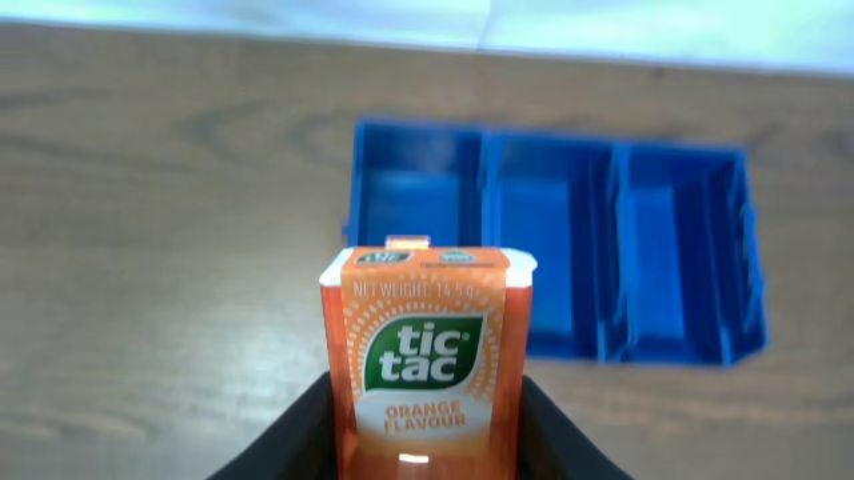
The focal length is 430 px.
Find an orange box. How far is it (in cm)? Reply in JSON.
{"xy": [424, 306], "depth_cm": 7.0}
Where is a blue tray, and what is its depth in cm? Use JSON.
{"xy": [627, 212], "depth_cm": 30.9}
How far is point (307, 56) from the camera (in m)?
0.404
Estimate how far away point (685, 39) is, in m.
0.389
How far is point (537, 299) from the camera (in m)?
0.372
